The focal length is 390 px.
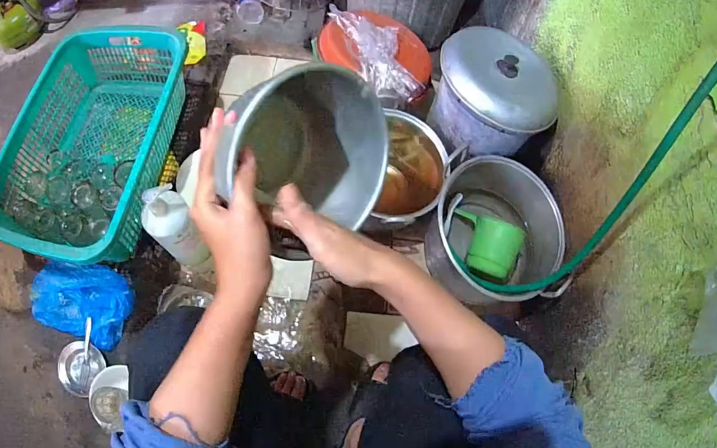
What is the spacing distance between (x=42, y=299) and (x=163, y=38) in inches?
27.90

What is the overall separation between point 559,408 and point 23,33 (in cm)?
179.7

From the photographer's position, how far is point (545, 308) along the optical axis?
0.90 meters

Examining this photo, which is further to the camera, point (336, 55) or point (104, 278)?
point (336, 55)

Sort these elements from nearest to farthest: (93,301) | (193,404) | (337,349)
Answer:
(193,404), (93,301), (337,349)

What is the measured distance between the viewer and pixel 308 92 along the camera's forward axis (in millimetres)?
443

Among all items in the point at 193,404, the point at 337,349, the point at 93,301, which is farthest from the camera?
the point at 337,349

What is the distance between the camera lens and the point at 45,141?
29.33 inches

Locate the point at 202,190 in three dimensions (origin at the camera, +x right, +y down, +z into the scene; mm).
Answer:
(-135, -28, 313)

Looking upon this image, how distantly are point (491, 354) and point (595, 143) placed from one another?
0.68m

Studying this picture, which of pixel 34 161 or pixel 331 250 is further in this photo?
pixel 34 161

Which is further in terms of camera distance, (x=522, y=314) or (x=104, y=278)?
(x=522, y=314)

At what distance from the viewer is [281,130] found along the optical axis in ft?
1.51

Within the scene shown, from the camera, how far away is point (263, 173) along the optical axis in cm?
47.5

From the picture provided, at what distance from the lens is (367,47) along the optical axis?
3.038 ft

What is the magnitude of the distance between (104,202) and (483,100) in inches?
34.21

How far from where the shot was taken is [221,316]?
0.31 metres

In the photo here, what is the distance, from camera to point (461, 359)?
0.33m

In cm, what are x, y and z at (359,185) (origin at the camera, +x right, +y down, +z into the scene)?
(0.2, -4.5, 45.6)

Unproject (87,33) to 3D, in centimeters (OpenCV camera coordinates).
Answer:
(-69.3, -50.8, 73.4)

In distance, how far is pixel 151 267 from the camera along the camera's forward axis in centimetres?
80.8

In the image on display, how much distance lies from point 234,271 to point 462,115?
0.73 meters

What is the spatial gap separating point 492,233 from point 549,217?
0.17m
